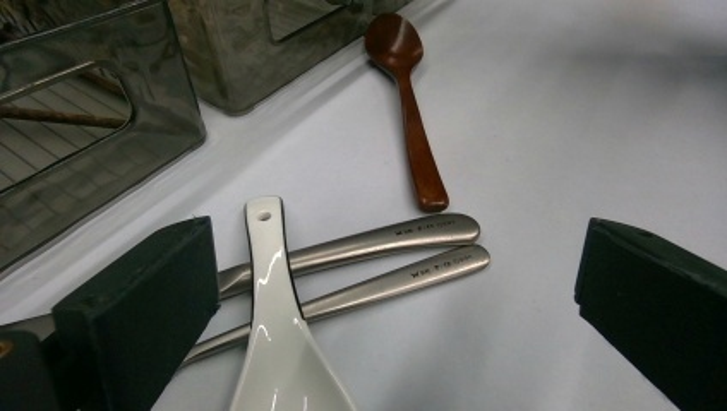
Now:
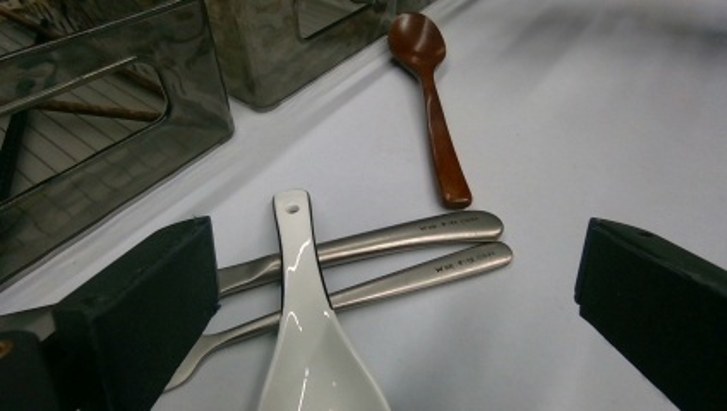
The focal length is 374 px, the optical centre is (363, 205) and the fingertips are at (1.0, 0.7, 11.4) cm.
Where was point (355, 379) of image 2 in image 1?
[327, 392]
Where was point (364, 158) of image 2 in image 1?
[340, 162]
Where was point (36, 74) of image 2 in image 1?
out of view
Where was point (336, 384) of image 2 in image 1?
[308, 398]
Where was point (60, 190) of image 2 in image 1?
[19, 201]
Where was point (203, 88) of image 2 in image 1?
[171, 92]
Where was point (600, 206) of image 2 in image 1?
[578, 206]
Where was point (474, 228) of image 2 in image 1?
[450, 232]
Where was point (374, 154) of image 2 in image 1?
[350, 158]
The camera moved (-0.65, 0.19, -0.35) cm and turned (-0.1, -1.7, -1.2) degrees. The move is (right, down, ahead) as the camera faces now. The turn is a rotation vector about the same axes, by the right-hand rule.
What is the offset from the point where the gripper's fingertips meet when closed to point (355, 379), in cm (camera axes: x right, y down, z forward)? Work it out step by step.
Same point in image 1: (327, 392)
Lens distortion: small
Without the rotation = (327, 392) rotated by (0.1, 1.7, 1.2) degrees = (334, 390)
Parallax in x = 334 − 355 = -21 px
Pixels from centre = 334 − 363 = -29 px
Depth = (focal length × move right − pixels from centre × move ahead) ÷ parallax = (374 × (-0.65) − (-29) × (-0.35)) ÷ (-21) = (-243.1 − 10.15) ÷ (-21) = -253.25 ÷ (-21) = 12.1 cm
Right of the camera = (x − centre x) × depth ÷ focal length = (355 − 363) × 12.1 ÷ 374 = -0.3 cm
Down from the camera = (y − centre y) × depth ÷ focal length = (379 − 205) × 12.1 ÷ 374 = 5.6 cm
From the fingertips = (right, down, depth) − fingertips = (-0.3, 5.6, 12.1) − (1.0, 0.7, 11.4) = (-1.3, 4.9, 0.7) cm
If I closed now, would that point be between the fingertips? no
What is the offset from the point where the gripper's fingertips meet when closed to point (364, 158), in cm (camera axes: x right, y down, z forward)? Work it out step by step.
Same point in image 1: (340, 162)
Lens distortion: small
Without the rotation = (340, 162) rotated by (0.1, 1.7, 1.2) degrees = (352, 161)
Parallax in x = 352 − 364 = -12 px
Pixels from centre = 352 − 363 = -11 px
Depth = (focal length × move right − pixels from centre × move ahead) ÷ parallax = (374 × (-0.65) − (-11) × (-0.35)) ÷ (-12) = (-243.1 − 3.85) ÷ (-12) = -246.95 ÷ (-12) = 20.6 cm
Right of the camera = (x − centre x) × depth ÷ focal length = (364 − 363) × 20.6 ÷ 374 = 0.1 cm
Down from the camera = (y − centre y) × depth ÷ focal length = (158 − 205) × 20.6 ÷ 374 = -2.6 cm
From the fingertips = (right, down, depth) − fingertips = (0.1, -2.6, 20.6) − (1.0, 0.7, 11.4) = (-0.9, -3.3, 9.2) cm
If I closed now, would that point be between the fingertips? no
